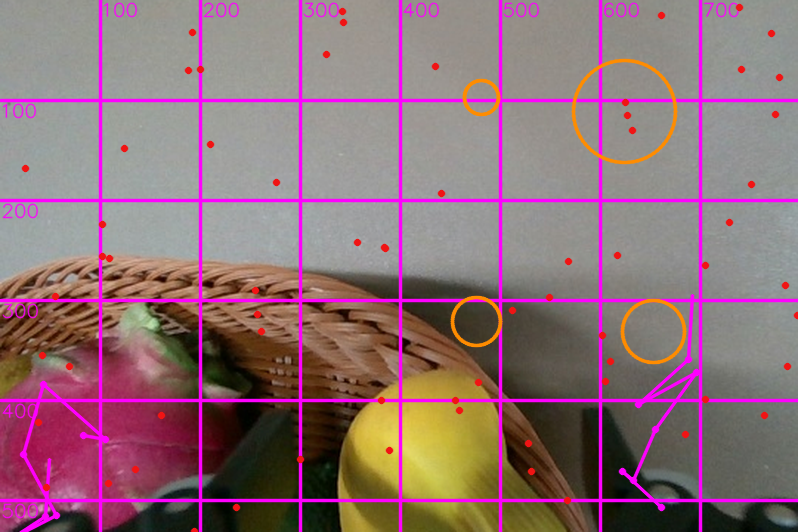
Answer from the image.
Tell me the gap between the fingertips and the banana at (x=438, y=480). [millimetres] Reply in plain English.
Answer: Estimated at 46mm.
